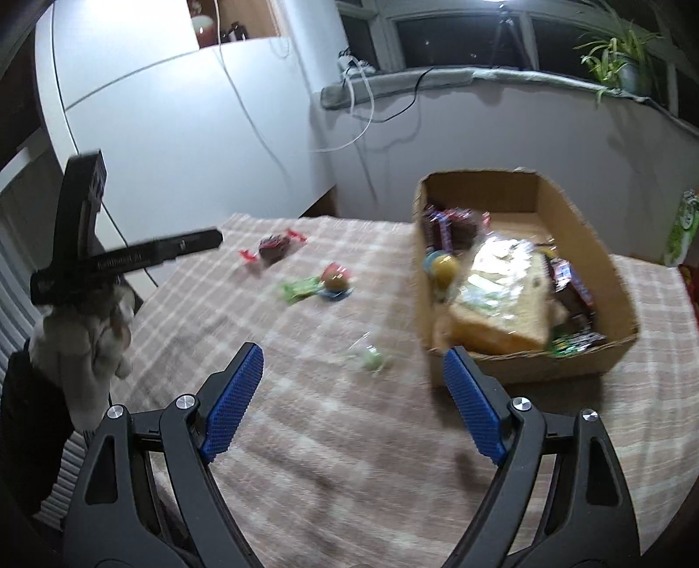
Camera distance of the cardboard box near <524, 372>?
Answer:
0.131 meters
how far is the bagged bread loaf near <503, 297> from the yellow ball candy near <444, 267> in real life
Answer:
0.060 meters
does the bagged bread loaf near <503, 297> sit closer to the lens than the spot at pixel <144, 230> does
Yes or no?
Answer:
yes
Tell me the distance from the camera to the spot at pixel <256, 242>.
Answer:
0.409 meters
